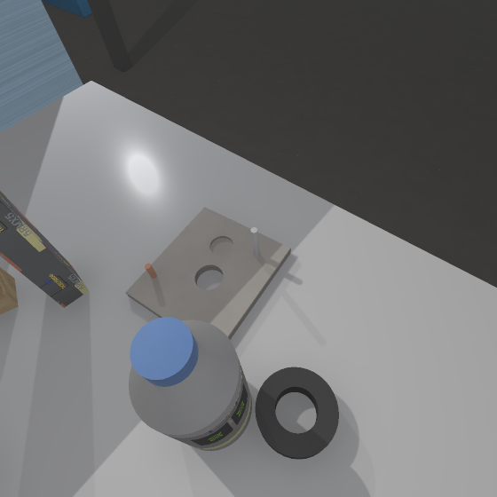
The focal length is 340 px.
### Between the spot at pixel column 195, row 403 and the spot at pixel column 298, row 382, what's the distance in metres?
0.116 m.

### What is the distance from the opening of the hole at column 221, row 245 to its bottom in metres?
0.004 m.

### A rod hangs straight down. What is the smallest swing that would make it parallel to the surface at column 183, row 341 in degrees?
90°.

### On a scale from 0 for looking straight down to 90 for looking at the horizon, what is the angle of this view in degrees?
35°.

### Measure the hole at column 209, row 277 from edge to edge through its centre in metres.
0.028 m.

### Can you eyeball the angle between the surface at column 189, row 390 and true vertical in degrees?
33°.

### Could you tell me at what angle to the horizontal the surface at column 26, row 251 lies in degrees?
90°.

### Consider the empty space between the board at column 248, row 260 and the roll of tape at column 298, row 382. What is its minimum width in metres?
0.048 m.

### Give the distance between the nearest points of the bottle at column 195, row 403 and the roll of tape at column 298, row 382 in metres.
0.004 m.

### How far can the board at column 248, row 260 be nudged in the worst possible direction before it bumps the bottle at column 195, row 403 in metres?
0.008 m.

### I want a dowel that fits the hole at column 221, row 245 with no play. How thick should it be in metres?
0.025 m.

